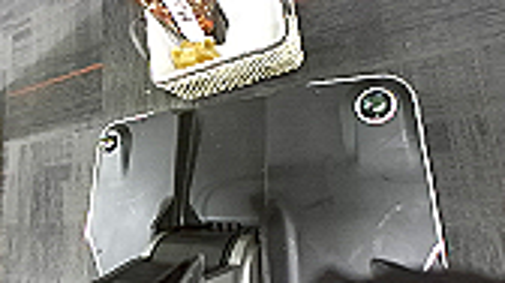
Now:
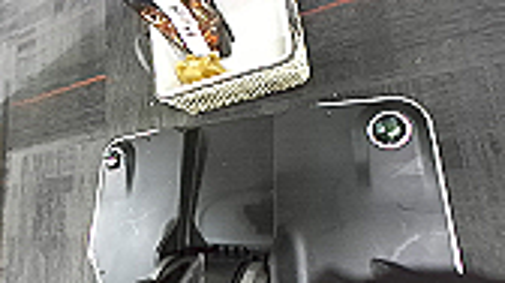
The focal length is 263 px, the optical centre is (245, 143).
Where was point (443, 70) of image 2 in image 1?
[432, 54]
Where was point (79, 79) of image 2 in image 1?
[76, 68]
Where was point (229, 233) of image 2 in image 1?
[223, 210]
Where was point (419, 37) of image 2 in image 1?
[409, 22]
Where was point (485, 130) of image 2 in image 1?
[473, 112]
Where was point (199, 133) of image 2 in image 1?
[194, 116]
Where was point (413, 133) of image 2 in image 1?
[398, 108]
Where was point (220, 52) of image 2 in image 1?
[215, 38]
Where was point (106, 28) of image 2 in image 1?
[103, 16]
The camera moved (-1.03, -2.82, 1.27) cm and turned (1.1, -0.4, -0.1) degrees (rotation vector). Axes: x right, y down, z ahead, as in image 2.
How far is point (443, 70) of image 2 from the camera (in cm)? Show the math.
Match in image 1: (432, 54)
Lens distortion: small
Without the rotation = (432, 54) rotated by (-1.1, 0.4, 0.1) degrees = (434, 59)
Disparity in y = 59 − 70 = -11 px
Pixels from centre = 59 − 143 = -84 px
Depth = (focal length × move down − pixels from centre × move ahead) / disparity = (263 × (-2.82) − (-84) × 1.27) / (-11) = (-741.66 − (-106.68)) / (-11) = -634.98 / (-11) = 57.7 cm
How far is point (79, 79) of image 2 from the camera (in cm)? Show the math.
Match in image 1: (76, 68)
Lens distortion: small
Without the rotation = (76, 68) rotated by (-1.1, 0.4, 0.1) degrees = (80, 73)
Disparity in y = 73 − 79 = -6 px, too small to triangulate
Depth by eye ≈ 107.8 cm
